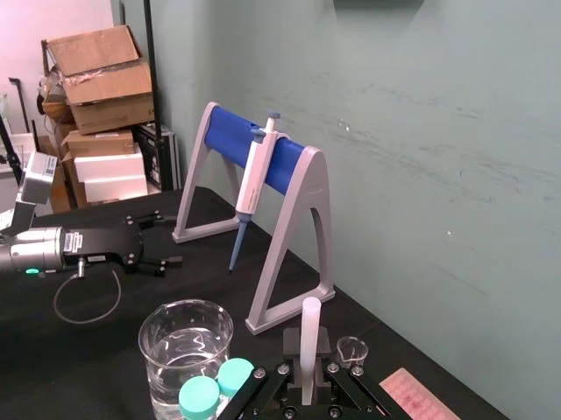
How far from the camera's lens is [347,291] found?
99.7cm

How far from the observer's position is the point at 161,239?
2.311 ft

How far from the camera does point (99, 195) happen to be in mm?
1686

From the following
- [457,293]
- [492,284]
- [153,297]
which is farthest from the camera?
[457,293]

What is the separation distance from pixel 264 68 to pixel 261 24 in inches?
4.84

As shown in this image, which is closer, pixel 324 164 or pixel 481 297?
pixel 324 164

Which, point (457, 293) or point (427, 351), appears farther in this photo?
point (427, 351)

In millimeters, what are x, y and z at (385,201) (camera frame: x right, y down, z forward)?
(239, -33, 814)

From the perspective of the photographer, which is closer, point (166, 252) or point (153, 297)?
point (153, 297)

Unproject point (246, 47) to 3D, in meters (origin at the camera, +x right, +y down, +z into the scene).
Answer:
(-0.120, -0.544, 1.110)

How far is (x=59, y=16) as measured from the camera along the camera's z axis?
202.7 centimetres

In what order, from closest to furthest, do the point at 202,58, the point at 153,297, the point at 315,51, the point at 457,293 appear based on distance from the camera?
the point at 153,297, the point at 457,293, the point at 315,51, the point at 202,58

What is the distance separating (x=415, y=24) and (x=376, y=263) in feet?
1.782

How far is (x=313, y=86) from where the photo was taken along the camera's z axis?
0.914 meters

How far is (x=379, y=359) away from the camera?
487mm

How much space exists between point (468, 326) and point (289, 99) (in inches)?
29.06

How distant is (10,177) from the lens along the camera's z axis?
1.089m

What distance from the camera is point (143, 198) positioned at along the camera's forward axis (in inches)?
33.89

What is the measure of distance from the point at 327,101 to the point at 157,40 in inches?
47.89

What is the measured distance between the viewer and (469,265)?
2.249 ft

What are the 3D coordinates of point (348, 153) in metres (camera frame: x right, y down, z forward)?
(0.163, -0.157, 0.873)

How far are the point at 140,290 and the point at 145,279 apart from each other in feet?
0.095

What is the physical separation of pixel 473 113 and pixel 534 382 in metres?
0.513
